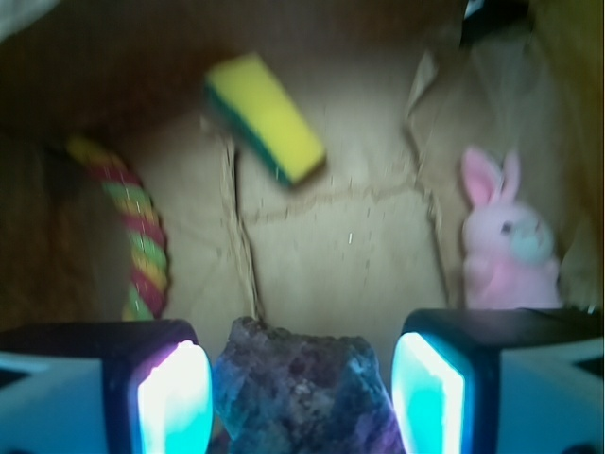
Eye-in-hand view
<question>How far away does point 133,219 sit from the point where this was shot? Measure in centimeters. Roughly is fine.</question>
<answer>It's 17cm away.</answer>
<question>What's the distance to point 74,305 from the camera position? Measure in centimeters. Roughly is fine.</question>
<answer>17cm or so.</answer>
<question>Give the depth of the bunny seen at 506,240 relative to the camera. Measure in centimeters. Roughly is fine.</question>
<answer>About 13cm from the camera.</answer>
<question>Straight-line distance, the bunny seen at 506,240 to the sponge seen at 266,114? Measure in centimeters. Roughly is fine.</question>
<answer>I get 12cm.</answer>
